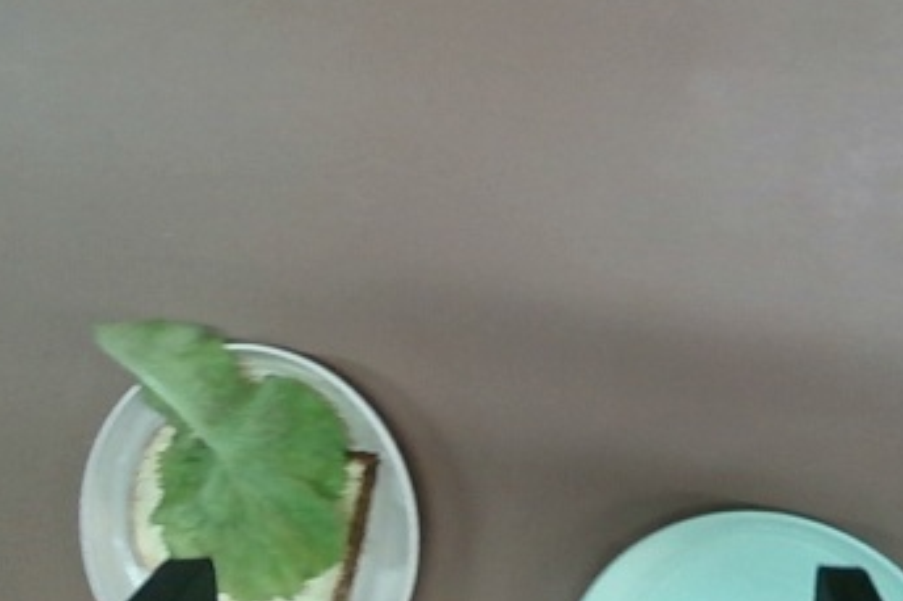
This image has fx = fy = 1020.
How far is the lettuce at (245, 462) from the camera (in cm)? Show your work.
Physical size ≈ 14.9 cm
Endpoints: (204, 330), (286, 593)
Apparent size = √((286 − 204)² + (593 − 330)²) = 275 px
Distance = focal length × physical size ÷ apparent size = 1020 × 14.9 ÷ 275 = 55.3 cm
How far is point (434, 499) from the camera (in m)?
0.546
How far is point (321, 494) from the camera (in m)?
0.538
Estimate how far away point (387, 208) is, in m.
0.557
